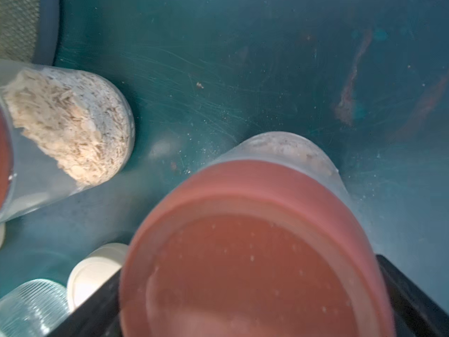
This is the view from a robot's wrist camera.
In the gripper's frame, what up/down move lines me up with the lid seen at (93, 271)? Down 8.9 centimeters
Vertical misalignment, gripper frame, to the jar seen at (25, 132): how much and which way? Up 4.0 centimeters
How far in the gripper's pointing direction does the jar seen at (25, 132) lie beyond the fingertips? 3.7 centimeters
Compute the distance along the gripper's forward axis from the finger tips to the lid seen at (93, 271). 6.3 centimeters
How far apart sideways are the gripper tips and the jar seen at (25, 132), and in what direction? Left 10.7 centimeters
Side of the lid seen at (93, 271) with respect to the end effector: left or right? Left
